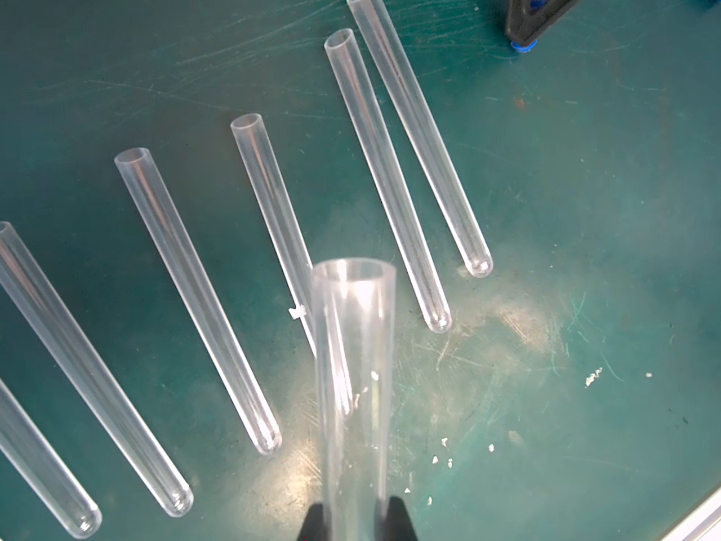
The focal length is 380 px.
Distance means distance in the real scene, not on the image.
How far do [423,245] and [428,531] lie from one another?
0.158 metres

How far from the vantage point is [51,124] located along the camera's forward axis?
16.7 centimetres

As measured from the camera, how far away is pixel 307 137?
19.1cm

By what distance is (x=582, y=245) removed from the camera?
230 millimetres

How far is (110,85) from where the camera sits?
17.1 cm

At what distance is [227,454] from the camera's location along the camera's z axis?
193mm

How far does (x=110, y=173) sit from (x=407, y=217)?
0.475 ft

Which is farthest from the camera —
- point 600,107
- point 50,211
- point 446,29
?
point 600,107

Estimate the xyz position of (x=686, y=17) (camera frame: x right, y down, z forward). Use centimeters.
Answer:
(19.7, -14.3, 23.3)

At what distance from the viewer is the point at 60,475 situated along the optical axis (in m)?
0.176

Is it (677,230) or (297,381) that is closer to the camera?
(297,381)

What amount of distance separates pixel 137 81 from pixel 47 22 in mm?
41

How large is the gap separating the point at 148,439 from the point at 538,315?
0.222 m

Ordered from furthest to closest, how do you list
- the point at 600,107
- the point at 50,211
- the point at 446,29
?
1. the point at 600,107
2. the point at 446,29
3. the point at 50,211

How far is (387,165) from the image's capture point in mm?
200

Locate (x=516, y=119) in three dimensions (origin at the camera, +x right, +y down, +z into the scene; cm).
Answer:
(8.7, -7.9, 21.5)

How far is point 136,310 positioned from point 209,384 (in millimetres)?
48

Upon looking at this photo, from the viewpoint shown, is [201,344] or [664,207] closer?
[201,344]

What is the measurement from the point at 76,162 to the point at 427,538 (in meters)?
0.263

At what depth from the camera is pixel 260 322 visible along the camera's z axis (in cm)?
19.2

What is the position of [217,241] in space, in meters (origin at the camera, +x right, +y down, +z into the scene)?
(-0.071, -0.013, 0.185)

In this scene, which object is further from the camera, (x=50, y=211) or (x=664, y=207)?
(x=664, y=207)

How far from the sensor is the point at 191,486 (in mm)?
190
